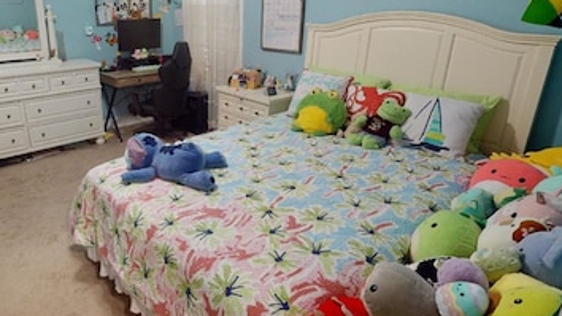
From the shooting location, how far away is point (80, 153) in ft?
11.5

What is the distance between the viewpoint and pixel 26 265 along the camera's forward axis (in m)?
2.02

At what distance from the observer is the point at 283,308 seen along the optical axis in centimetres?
127

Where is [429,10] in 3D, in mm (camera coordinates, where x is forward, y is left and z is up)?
(2719, -934, 986)

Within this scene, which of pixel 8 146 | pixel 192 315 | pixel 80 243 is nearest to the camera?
pixel 192 315

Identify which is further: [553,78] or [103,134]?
[103,134]

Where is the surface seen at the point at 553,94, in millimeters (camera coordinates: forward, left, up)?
(2482, -1457, 372)

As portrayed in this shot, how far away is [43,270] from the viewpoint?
200cm

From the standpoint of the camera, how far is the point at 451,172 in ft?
7.38

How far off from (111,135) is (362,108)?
8.92ft

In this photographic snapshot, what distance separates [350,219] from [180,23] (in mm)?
3559

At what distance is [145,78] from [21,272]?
7.85 ft

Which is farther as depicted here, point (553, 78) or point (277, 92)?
point (277, 92)

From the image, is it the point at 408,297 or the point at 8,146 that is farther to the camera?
the point at 8,146

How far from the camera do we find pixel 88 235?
1.99m

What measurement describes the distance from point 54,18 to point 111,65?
77 centimetres

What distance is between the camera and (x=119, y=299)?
1919mm

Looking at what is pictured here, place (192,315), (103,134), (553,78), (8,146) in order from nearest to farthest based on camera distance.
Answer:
1. (192,315)
2. (553,78)
3. (8,146)
4. (103,134)

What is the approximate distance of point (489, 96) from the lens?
2.55m

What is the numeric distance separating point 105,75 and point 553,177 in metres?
3.56

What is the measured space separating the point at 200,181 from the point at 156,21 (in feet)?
9.84

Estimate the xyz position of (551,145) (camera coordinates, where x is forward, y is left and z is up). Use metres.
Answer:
(2.58, -1.49, 0.09)

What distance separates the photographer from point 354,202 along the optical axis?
184cm
